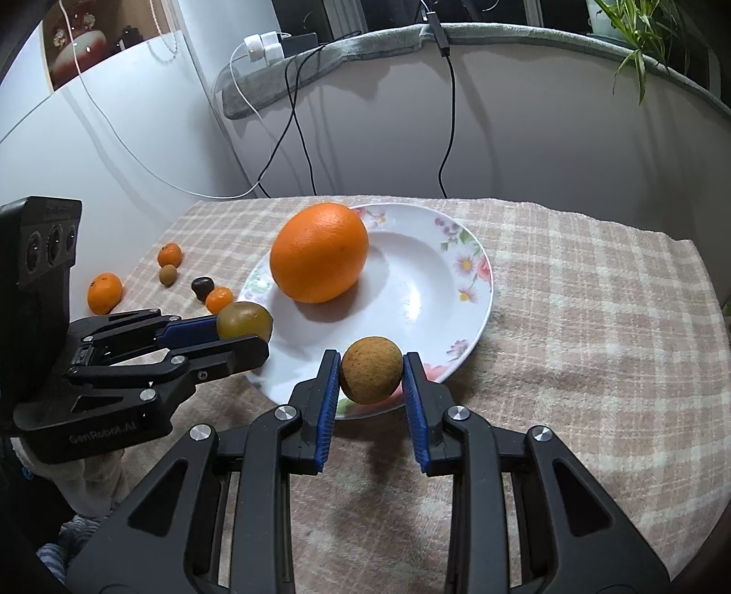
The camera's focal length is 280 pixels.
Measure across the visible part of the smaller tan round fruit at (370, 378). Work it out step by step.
Physical span: about 2.9 cm
Edges: (370, 404), (372, 336)
Apparent span = sqrt((372 - 370)^2 + (404 - 336)^2) = 68 px
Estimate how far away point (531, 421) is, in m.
0.12
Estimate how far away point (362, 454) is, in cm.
13.6
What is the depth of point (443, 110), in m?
0.33
